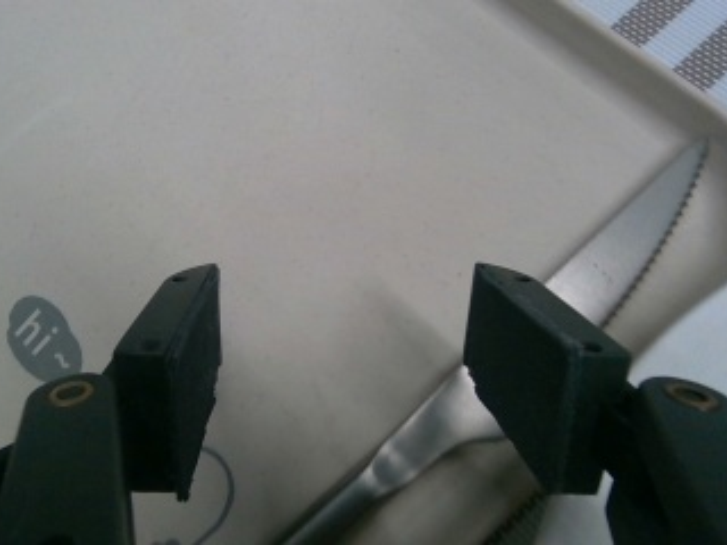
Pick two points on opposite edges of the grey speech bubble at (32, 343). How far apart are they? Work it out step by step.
True span: about 1.8 cm
Edges: (13, 353), (66, 326)
Span in pixels = sqrt((66 - 13)^2 + (353 - 326)^2) = 59 px
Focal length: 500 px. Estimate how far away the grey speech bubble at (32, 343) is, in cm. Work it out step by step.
Distance from the camera = focal length * true span / span in pixels = 500 * 1.8 / 59 = 15.3 cm
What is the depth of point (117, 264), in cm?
15.0
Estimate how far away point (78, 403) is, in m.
0.07
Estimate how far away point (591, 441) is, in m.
0.07
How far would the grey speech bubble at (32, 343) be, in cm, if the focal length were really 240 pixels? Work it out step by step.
Distance from the camera = focal length * true span / span in pixels = 240 * 1.8 / 59 = 7.3 cm
